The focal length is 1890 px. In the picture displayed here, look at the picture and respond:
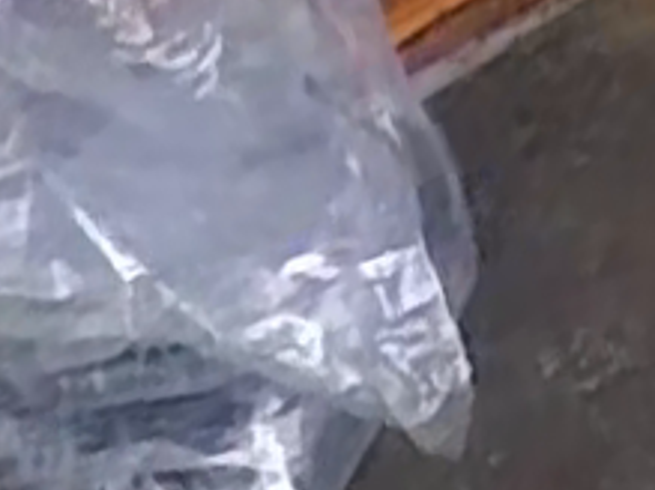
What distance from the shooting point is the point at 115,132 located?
1424mm

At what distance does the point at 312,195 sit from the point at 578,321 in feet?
1.17

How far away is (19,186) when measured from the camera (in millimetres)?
1269

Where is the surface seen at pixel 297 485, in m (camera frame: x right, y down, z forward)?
(-0.021, 0.170, 1.336)

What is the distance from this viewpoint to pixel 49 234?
125.7 cm

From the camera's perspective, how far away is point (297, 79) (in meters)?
1.53

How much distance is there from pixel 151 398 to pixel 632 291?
0.58 m

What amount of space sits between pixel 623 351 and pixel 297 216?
1.251 feet

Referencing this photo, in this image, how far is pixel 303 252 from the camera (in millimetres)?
1331

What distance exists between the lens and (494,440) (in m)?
1.47

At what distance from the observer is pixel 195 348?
1.29m

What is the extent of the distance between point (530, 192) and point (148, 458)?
0.75 m

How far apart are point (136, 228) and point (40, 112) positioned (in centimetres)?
13.7

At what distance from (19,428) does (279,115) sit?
0.34 meters

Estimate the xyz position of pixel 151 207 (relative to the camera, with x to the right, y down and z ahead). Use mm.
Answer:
(-124, -27, 1331)

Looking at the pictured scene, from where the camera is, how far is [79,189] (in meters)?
1.30

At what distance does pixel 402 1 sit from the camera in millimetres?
2183

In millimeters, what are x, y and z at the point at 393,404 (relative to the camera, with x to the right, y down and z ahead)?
(44, 106, 1261)
